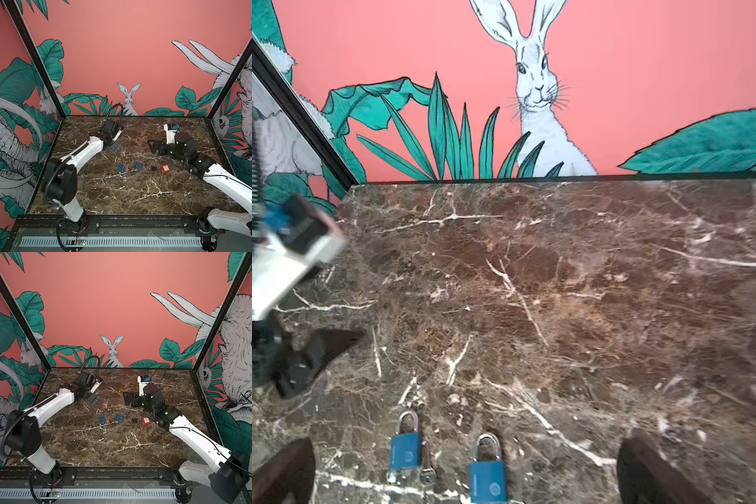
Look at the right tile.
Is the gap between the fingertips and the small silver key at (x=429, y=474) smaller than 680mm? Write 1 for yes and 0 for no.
1
